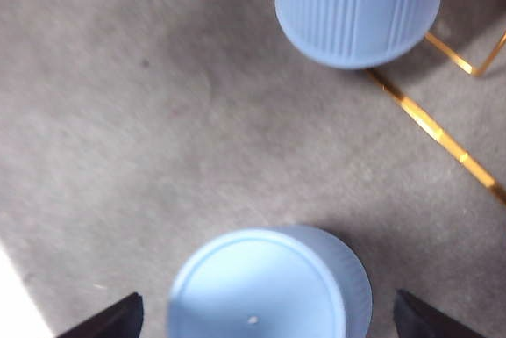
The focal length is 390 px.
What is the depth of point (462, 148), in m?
0.220
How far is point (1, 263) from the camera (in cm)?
26.2
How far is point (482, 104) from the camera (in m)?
0.222
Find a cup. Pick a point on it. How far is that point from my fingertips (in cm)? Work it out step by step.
Where the fingertips would meet: at (271, 304), depth ~ 12.3 cm
Cup: at (344, 34), depth ~ 17.6 cm
Ahead = object depth - fingertip depth = 17.6 - 12.3 = 5.3 cm
Right of the fingertips ~ 3.3 cm
Down from the fingertips ~ -10.7 cm
Distance = sqrt(ahead**2 + right**2 + down**2) = sqrt(5.3**2 + 3.3**2 + (-10.7)**2) = 12.4 cm
